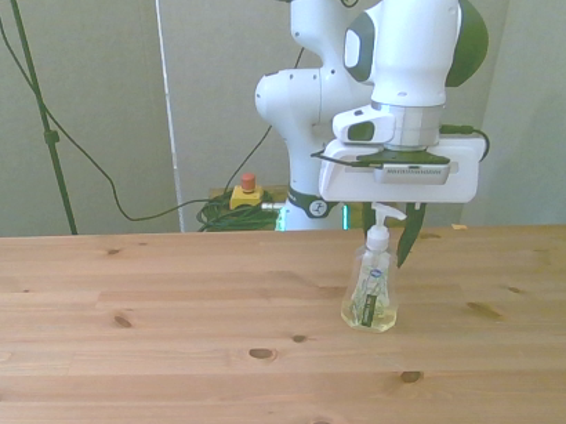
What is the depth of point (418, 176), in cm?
68.2
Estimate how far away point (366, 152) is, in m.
0.663
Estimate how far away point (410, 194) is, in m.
0.693
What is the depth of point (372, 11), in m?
0.661
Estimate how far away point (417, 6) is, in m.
0.577
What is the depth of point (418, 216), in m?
0.714
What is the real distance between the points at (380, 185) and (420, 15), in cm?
19.7
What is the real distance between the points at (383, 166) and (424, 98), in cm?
9.5
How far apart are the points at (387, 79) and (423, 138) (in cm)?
8.0
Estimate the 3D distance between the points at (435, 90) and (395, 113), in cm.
4.9
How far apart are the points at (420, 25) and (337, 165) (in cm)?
17.6
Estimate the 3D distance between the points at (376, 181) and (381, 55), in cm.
14.8
